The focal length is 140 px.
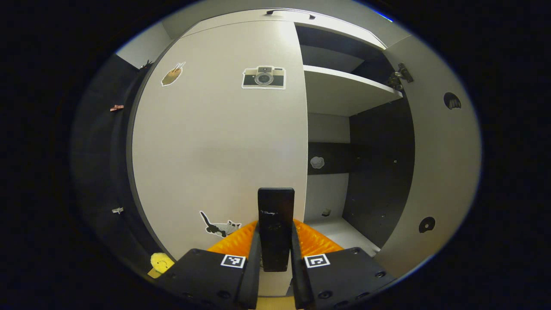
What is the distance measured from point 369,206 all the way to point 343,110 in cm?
34.2

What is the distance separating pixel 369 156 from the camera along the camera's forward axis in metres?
0.336

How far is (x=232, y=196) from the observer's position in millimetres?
140

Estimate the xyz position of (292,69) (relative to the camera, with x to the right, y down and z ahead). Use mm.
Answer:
(21, -119, 133)

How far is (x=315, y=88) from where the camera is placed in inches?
9.28

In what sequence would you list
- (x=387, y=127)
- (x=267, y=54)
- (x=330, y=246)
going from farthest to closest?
(x=387, y=127)
(x=267, y=54)
(x=330, y=246)

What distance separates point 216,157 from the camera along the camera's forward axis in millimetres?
137

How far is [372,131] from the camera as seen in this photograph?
0.314 m

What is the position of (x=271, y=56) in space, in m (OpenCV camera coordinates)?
(-0.005, -0.146, 0.131)

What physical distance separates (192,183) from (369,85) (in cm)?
33.6

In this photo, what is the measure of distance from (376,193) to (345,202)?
0.198 metres

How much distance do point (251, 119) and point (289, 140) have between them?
4.6cm

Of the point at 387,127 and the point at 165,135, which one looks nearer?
the point at 165,135

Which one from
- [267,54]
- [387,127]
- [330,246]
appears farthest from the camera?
[387,127]

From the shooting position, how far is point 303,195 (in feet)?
0.465

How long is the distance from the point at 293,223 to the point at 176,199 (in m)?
0.149

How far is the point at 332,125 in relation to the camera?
17.55 inches

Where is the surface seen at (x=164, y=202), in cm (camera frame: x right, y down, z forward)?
(-15.5, 7.2, 13.7)

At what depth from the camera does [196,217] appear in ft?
0.462

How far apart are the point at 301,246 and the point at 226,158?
0.382 ft

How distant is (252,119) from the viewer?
0.135 m

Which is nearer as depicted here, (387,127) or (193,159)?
(193,159)

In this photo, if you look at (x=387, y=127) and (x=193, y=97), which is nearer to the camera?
(x=193, y=97)
